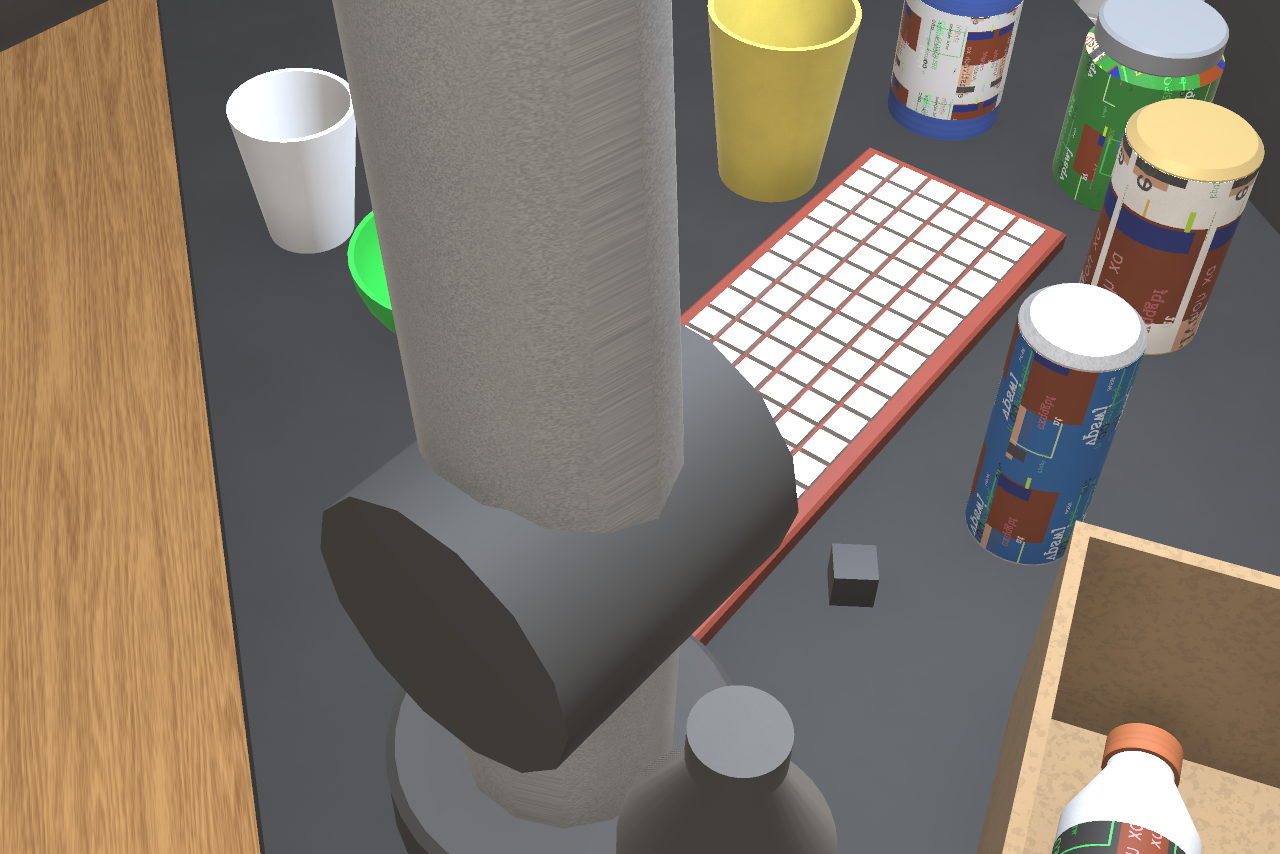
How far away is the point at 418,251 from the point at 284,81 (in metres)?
0.482

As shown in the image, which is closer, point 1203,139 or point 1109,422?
point 1109,422

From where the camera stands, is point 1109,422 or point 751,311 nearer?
point 1109,422

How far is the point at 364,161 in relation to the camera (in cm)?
40.6

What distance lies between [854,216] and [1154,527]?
246 mm

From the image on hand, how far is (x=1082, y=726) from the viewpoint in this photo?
0.653 metres

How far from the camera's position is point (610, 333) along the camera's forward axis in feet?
1.360

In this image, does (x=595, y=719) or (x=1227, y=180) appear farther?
(x=1227, y=180)

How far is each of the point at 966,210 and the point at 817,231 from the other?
0.291ft

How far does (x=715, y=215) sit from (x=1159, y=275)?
0.251 meters

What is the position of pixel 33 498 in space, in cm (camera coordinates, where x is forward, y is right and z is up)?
(196.4, -77.3, -9.1)

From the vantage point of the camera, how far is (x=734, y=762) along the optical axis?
421 mm

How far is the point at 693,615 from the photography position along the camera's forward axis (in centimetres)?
49.7

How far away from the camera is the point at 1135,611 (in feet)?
1.946

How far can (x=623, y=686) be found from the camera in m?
0.481

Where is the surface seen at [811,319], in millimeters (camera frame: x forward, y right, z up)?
(806, 90, 56)

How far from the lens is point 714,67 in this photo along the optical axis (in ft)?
2.809
